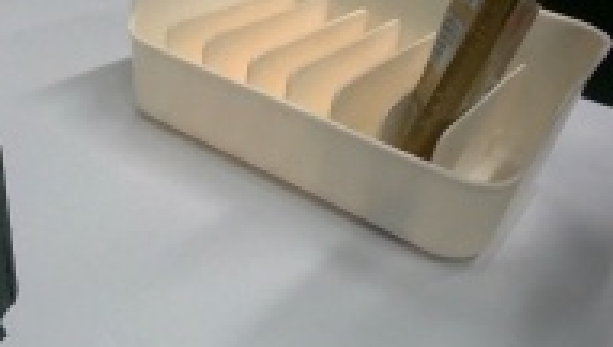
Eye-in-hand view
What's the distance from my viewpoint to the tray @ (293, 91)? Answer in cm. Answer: 34.3
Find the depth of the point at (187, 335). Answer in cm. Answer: 26.5
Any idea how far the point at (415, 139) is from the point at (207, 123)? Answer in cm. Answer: 11.0
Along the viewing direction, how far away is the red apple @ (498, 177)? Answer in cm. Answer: not in frame
